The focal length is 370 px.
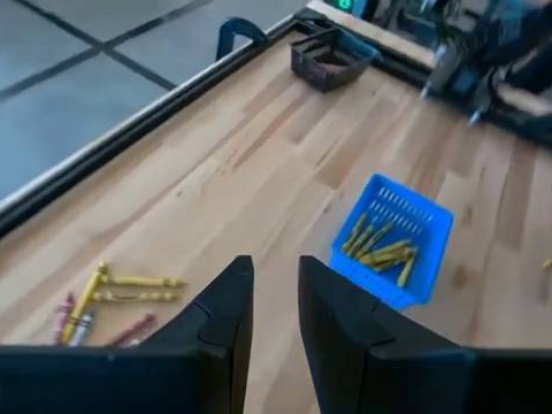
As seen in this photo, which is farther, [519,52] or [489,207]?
[519,52]

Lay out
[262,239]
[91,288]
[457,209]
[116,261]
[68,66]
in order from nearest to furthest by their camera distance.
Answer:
[91,288] < [116,261] < [262,239] < [457,209] < [68,66]

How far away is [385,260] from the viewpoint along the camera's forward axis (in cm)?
48.8

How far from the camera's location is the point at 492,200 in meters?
0.62

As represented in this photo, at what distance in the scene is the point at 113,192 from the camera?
18.37 inches

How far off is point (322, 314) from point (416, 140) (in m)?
0.66

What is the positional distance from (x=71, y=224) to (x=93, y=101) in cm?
167.4

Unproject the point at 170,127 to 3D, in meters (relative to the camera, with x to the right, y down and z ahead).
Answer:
(-0.163, -0.123, 0.564)

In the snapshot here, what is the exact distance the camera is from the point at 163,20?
2.50 meters

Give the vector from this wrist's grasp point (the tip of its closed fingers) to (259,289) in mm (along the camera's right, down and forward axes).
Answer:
(-21, 76, 323)

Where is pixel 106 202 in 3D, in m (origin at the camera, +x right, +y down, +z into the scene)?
(-0.215, -0.005, 0.454)

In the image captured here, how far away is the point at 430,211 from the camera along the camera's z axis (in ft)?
1.64

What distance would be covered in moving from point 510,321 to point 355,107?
16.53 inches

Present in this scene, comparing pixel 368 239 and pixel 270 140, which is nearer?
pixel 368 239

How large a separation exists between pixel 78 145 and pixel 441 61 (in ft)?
4.91

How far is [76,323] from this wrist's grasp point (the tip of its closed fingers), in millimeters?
331

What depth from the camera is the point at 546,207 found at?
0.64m

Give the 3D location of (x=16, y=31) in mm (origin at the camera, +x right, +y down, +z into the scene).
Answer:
(-1533, -1039, 2065)

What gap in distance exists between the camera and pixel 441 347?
0.06 meters

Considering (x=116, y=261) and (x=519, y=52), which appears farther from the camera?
(x=519, y=52)

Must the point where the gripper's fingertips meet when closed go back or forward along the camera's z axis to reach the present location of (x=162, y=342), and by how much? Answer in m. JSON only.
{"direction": "back", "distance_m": 0.051}

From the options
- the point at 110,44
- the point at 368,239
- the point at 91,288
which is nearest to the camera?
the point at 91,288

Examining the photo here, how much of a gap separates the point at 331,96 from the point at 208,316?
2.271ft

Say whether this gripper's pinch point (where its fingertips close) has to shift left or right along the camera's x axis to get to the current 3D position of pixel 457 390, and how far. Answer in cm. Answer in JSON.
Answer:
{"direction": "right", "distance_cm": 1.9}

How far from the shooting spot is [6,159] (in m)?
1.50

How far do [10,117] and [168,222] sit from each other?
66.53 inches

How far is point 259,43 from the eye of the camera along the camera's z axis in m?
0.73
